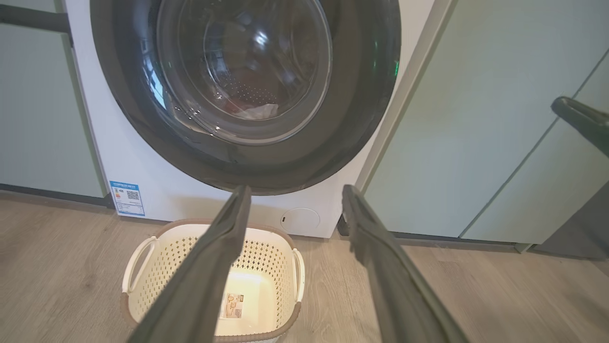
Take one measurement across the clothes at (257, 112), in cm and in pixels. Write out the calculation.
Real size ≈ 8.1 cm
Endpoints: (240, 117), (277, 108)
Apparent size = √((277 - 240)² + (117 - 108)²) = 38 px
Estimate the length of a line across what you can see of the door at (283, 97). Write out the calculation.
Real size ≈ 47.9 cm
Endpoints: (114, 97), (390, 97)
Apparent size = 390 - 114 = 276 px
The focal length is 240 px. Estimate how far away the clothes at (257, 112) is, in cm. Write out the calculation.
Depth = focal length × real size / apparent size = 240 × 8.1 / 38 = 51.2 cm
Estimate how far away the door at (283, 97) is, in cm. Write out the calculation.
Depth = focal length × real size / apparent size = 240 × 47.9 / 276 = 41.7 cm
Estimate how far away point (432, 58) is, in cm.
44.6
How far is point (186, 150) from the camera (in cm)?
48.7
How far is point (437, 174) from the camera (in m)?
0.621
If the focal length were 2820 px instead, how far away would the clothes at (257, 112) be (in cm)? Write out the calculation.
Depth = focal length × real size / apparent size = 2820 × 8.1 / 38 = 601.1 cm
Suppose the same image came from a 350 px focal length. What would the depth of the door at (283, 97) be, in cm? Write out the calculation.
Depth = focal length × real size / apparent size = 350 × 47.9 / 276 = 60.7 cm
